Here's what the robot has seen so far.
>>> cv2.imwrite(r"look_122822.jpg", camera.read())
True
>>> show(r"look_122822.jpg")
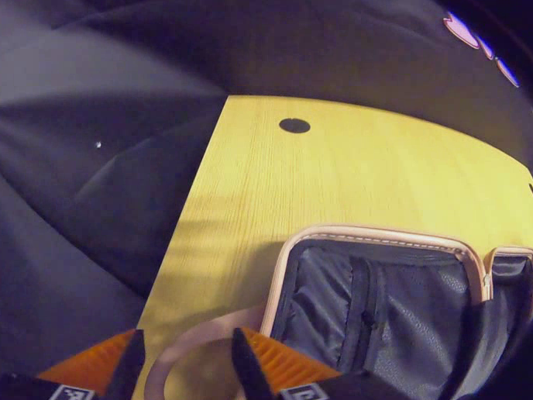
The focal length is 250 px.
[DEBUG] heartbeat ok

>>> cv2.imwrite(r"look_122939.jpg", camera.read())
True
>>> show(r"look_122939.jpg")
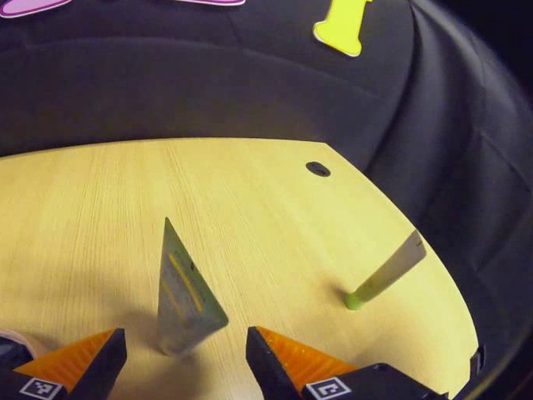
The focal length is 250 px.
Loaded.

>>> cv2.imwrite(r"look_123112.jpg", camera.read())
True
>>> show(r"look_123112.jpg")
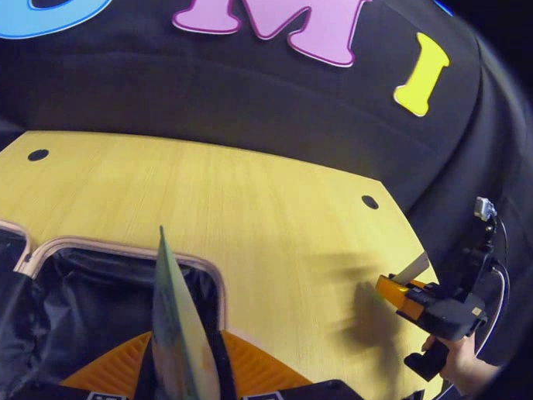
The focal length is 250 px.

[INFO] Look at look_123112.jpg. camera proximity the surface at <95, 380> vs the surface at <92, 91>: surface at <95, 380>
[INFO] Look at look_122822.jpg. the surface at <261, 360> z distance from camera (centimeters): 10
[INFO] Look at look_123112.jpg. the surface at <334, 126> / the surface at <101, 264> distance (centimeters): 55
